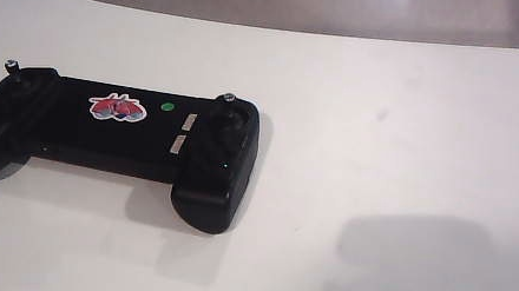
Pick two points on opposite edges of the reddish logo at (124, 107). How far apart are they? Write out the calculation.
Actual size ≈ 4.3 cm
Endpoints: (90, 107), (144, 107)
Apparent size = 144 − 90 = 54 px
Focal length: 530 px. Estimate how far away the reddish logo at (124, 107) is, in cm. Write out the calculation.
Depth = focal length × actual size ÷ apparent size = 530 × 4.3 ÷ 54 = 42.2 cm
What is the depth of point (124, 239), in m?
0.359
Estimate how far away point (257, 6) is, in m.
1.993
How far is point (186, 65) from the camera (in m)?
0.501
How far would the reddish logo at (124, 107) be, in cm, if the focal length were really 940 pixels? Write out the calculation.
Depth = focal length × actual size ÷ apparent size = 940 × 4.3 ÷ 54 = 74.9 cm
